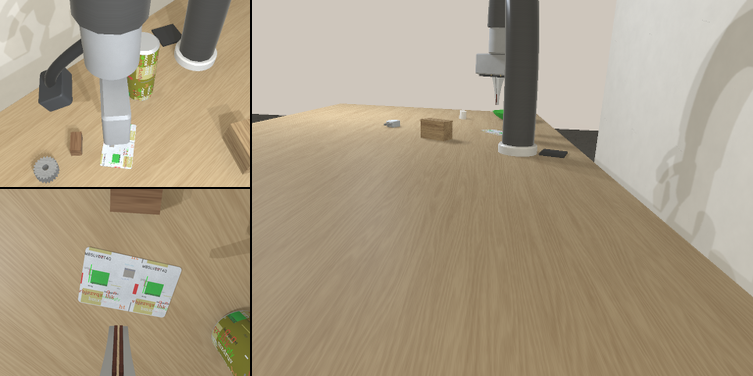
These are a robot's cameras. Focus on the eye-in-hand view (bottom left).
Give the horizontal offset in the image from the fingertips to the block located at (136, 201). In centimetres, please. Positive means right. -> +1.3
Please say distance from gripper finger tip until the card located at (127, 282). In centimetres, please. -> 7.9
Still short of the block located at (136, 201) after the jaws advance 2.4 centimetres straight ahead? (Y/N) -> Y
